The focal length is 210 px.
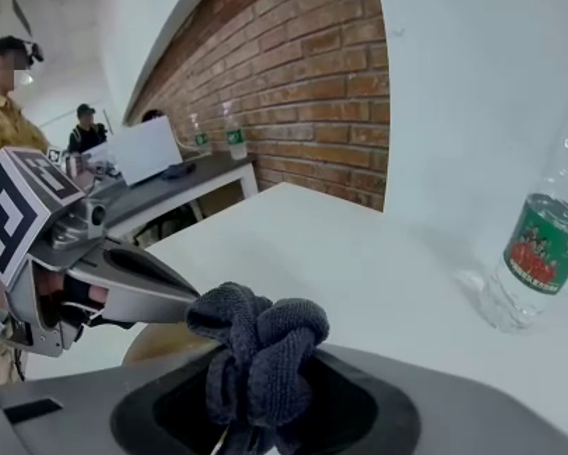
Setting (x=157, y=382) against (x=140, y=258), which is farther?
(x=140, y=258)

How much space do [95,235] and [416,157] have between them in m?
0.37

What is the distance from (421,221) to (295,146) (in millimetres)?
469

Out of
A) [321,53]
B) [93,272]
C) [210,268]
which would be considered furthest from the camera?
[321,53]

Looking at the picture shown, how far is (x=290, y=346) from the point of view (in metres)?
0.08

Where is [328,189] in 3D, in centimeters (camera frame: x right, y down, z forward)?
(13.3, -11.3, 62.7)

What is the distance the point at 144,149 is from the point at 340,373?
1061mm

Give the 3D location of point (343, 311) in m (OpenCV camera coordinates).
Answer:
(0.060, 0.083, 0.200)

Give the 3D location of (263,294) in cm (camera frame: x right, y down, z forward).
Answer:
(-2.2, 7.6, 23.2)

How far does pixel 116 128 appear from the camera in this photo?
3571mm

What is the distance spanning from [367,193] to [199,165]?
705mm

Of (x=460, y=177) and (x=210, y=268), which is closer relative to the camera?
(x=460, y=177)

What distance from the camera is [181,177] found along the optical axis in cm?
78.8

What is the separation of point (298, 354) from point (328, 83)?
1.840ft

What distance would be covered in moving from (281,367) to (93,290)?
0.15 metres

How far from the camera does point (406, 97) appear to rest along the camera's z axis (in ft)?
0.72

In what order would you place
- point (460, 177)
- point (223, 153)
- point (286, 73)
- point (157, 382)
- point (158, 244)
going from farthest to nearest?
point (223, 153) > point (286, 73) > point (158, 244) > point (460, 177) > point (157, 382)

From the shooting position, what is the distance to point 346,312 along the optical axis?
0.649 feet

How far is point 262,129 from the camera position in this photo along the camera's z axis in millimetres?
726

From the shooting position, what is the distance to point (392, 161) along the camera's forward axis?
0.28 meters

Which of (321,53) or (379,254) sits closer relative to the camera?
(379,254)

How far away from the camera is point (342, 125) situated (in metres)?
0.49

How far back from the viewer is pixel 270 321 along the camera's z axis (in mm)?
89
